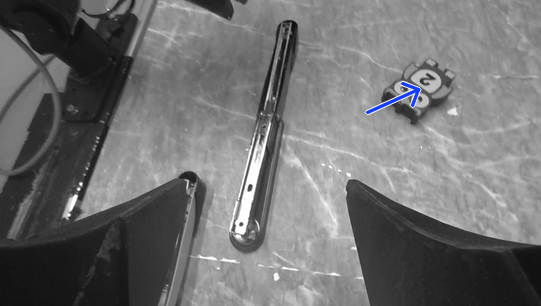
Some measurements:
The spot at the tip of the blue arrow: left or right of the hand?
For the spot at the tip of the blue arrow, it's right.

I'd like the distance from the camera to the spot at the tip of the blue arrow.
Estimated at 30.1 centimetres.

